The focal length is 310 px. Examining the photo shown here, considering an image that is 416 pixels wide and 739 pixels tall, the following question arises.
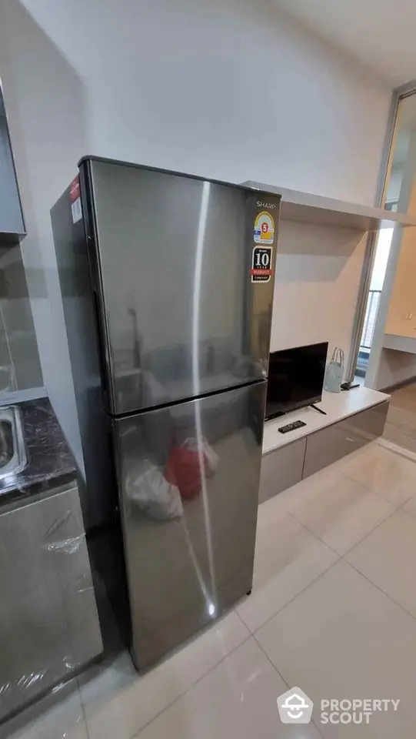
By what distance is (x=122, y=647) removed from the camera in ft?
4.20

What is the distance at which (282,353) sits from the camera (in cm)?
209

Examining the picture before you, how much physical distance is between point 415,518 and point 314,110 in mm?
2629

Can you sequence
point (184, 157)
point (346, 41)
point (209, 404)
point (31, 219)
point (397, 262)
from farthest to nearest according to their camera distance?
point (397, 262) → point (346, 41) → point (184, 157) → point (31, 219) → point (209, 404)

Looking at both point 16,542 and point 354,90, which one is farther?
point 354,90

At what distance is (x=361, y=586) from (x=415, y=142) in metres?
3.69

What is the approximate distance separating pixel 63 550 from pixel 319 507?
1.66 metres

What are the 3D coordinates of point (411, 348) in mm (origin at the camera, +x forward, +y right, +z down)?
(2947, 1943, -202)

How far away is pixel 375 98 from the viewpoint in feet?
7.29

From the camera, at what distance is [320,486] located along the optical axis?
2.24 meters

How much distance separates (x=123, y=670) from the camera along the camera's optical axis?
120 centimetres

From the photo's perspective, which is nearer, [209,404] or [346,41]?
[209,404]

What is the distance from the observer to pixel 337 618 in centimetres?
140

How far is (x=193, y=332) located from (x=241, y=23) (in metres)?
1.71

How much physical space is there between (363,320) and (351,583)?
6.99 feet

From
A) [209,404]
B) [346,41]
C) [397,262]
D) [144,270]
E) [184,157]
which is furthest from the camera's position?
[397,262]

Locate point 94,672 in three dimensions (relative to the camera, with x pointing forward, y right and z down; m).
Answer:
(1.20, -0.44, 1.17)

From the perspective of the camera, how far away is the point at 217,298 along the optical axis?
3.06 ft

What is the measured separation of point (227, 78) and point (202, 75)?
0.53ft

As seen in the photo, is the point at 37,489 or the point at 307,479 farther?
the point at 307,479

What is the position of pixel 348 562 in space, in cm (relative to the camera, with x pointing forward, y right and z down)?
(166, 76, 104)

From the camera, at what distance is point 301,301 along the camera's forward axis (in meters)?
2.36

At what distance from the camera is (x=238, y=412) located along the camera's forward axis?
3.61 ft
